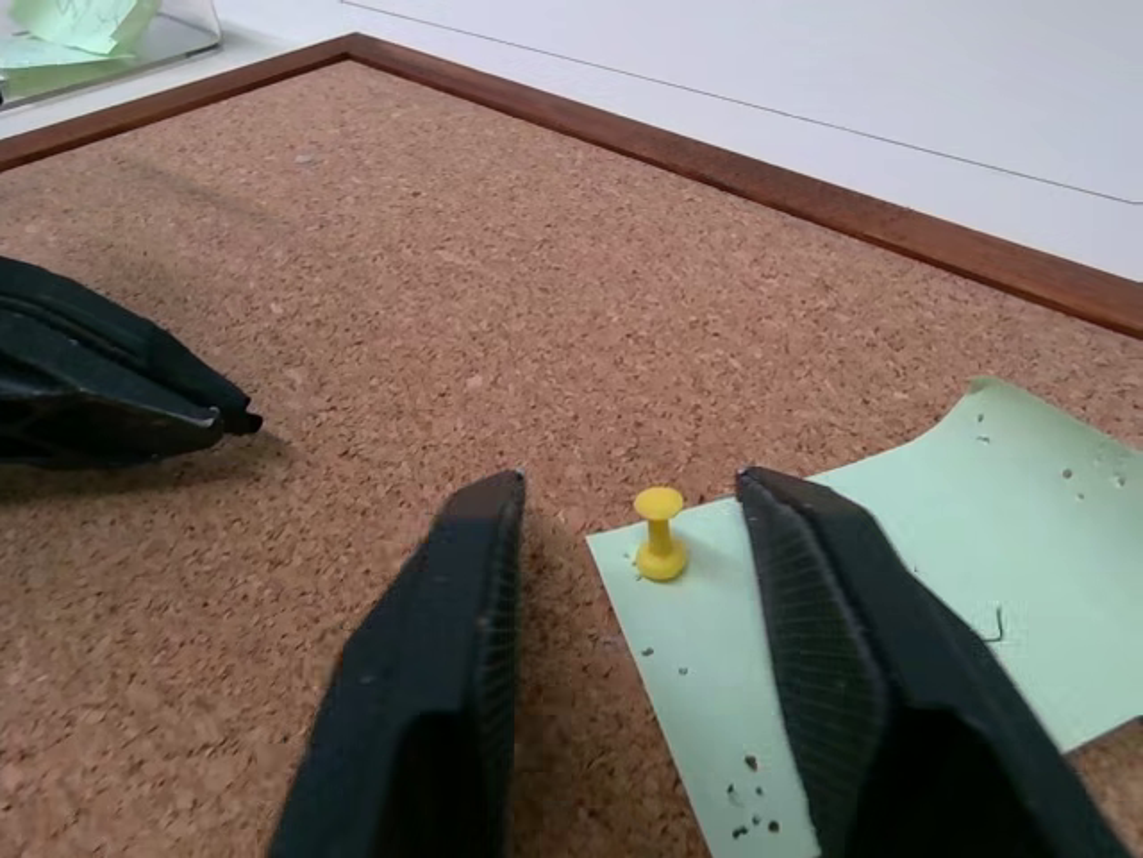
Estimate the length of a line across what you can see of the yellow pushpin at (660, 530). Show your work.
Actual size ≈ 1.4 cm
Endpoints: (659, 486), (662, 581)
Size in pixels = sqrt((662 - 659)^2 + (581 - 486)^2) = 95 px
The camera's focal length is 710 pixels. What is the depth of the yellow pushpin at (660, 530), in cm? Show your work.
Depth = focal length * actual size / size in pixels = 710 * 1.4 / 95 = 10.5 cm
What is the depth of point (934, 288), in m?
0.15
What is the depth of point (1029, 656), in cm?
9.1
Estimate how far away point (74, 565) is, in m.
0.11
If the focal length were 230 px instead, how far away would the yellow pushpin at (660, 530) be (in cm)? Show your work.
Depth = focal length * actual size / size in pixels = 230 * 1.4 / 95 = 3.4 cm
